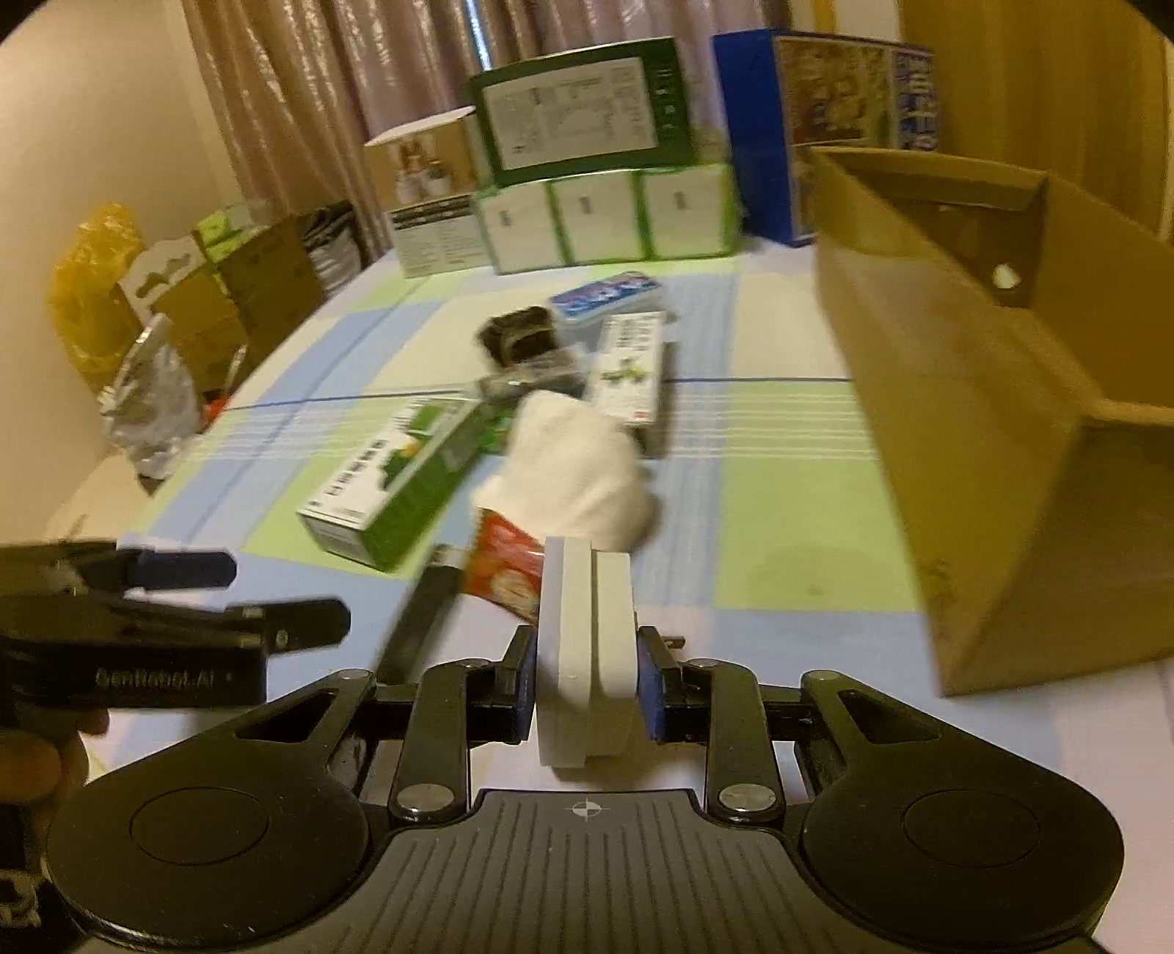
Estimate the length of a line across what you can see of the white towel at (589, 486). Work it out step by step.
True size ~ 7.8 cm
Endpoints: (509, 444), (649, 518)
Size in the image = sqrt((649 - 509)**2 + (518 - 444)**2) = 158 px
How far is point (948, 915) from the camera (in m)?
0.033
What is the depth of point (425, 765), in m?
0.064
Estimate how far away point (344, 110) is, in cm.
121.6
